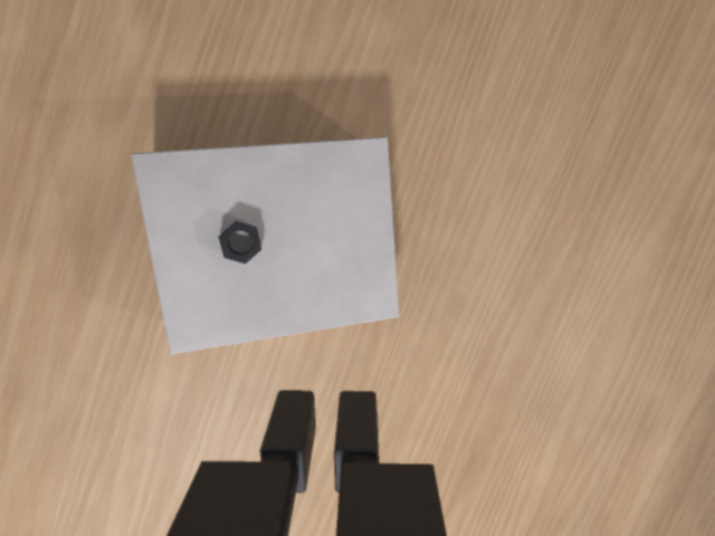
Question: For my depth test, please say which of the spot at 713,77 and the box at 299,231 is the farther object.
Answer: The spot at 713,77.

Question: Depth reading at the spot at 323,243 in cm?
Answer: About 22.2 cm from the camera.

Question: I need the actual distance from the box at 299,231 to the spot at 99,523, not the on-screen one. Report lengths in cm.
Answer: Just about 24.3 cm.

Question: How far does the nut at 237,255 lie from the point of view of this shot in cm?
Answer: About 20.2 cm.

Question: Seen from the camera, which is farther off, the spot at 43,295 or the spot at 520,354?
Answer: That's the spot at 520,354.

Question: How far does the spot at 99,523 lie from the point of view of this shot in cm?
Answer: 26.7 cm or so.

